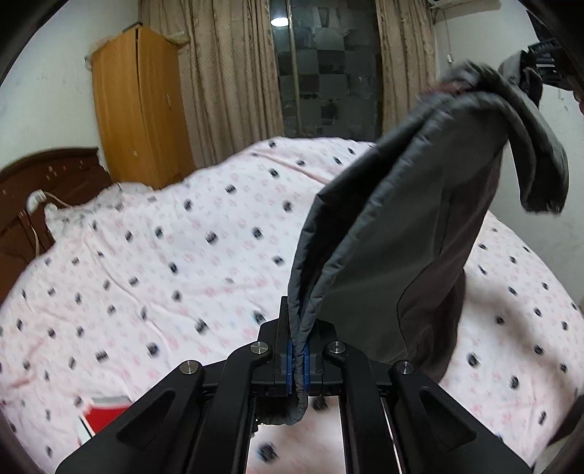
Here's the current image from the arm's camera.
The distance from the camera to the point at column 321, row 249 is eight centimetres.
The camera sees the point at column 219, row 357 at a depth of thirty-two centimetres.
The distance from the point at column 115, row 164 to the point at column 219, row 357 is one hundred fifty-two centimetres.
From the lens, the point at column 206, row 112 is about one hundred fifty-three centimetres away.
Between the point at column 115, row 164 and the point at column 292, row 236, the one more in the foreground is the point at column 292, row 236.
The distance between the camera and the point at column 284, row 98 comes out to one hundred fifty-nine centimetres.
